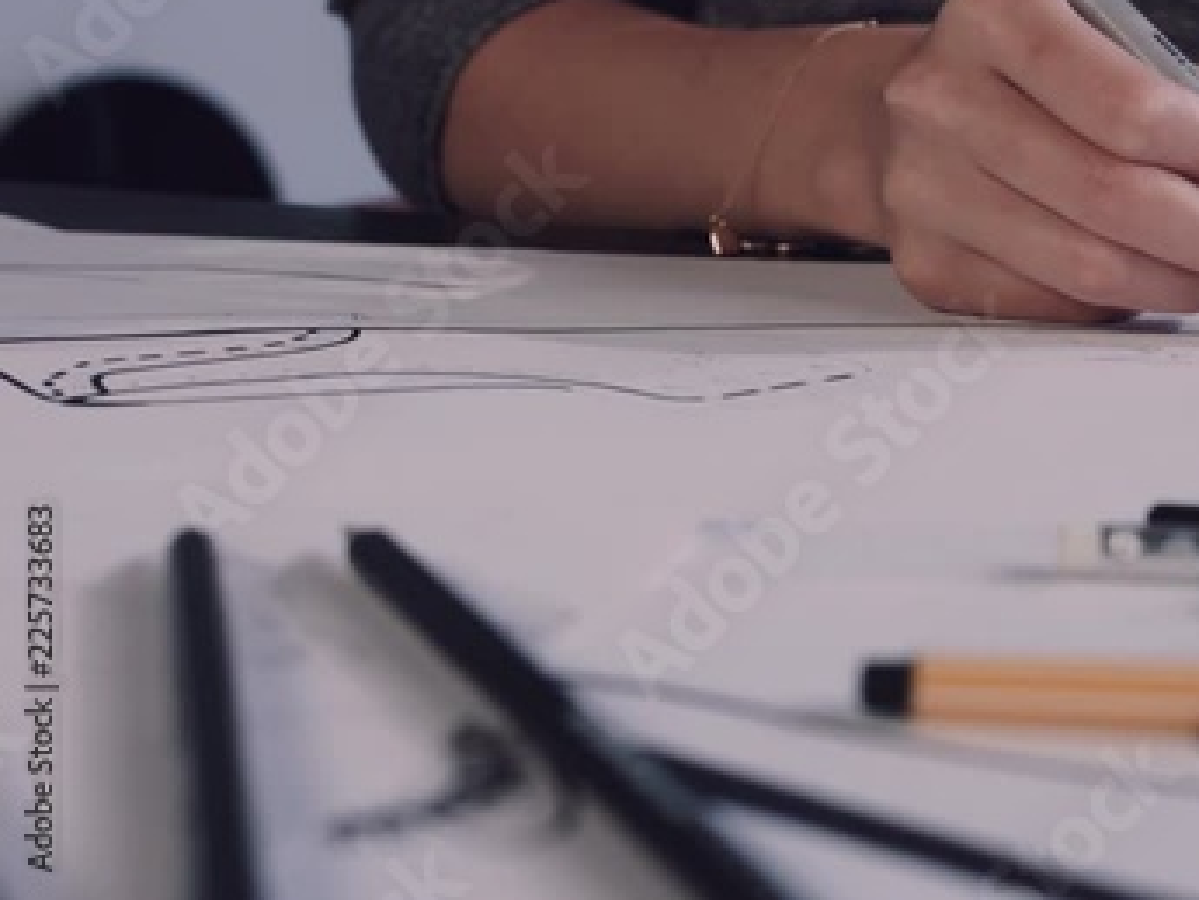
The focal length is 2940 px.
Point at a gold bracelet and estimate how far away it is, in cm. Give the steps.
Location: (755, 158)
Endpoints: (721, 255), (825, 29)
Size in the image = √((825 - 721)² + (255 - 29)²) = 249 px
True size ≈ 5.8 cm
Distance from the camera = focal length · true size / size in the image = 2940 · 5.8 / 249 = 68.5 cm
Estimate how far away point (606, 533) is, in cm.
46.9
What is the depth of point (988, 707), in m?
0.42
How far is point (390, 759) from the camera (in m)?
0.41
